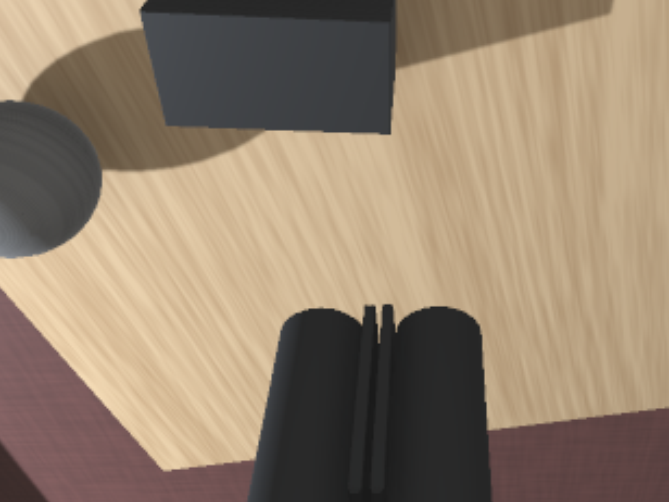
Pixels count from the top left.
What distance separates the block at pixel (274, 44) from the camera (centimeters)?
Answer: 25.6 cm.
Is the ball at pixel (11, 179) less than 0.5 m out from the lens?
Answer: Yes.
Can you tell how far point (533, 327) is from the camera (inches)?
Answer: 16.6 in.
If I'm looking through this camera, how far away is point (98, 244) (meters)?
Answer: 0.407 m.
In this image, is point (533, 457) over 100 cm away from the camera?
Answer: No.
